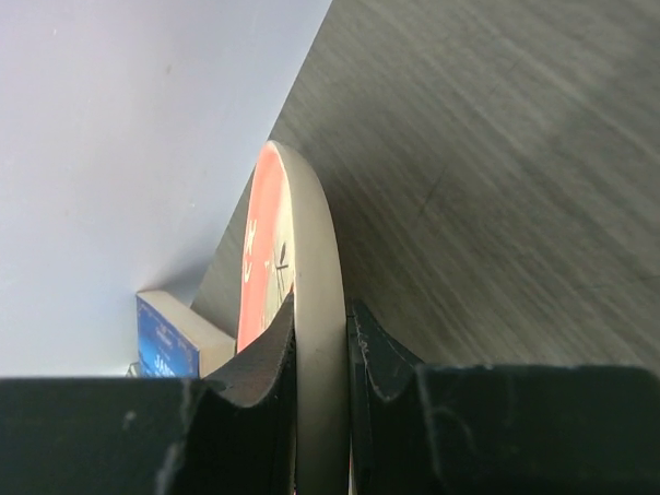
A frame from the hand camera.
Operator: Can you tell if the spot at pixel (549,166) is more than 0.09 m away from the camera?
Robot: yep
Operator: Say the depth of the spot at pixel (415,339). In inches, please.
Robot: The distance between the lens and the spot at pixel (415,339) is 8 in.
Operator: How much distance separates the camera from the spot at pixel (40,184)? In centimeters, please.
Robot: The range from the camera to the spot at pixel (40,184) is 26 cm.
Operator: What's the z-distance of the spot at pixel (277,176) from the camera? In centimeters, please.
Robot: Relative to the camera, the spot at pixel (277,176) sits at a depth of 18 cm.
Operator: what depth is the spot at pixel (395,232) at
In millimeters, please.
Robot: Relative to the camera, the spot at pixel (395,232) sits at a depth of 206 mm.
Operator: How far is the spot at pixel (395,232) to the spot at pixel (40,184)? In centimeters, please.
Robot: The distance separating the spot at pixel (395,232) and the spot at pixel (40,184) is roughly 21 cm.
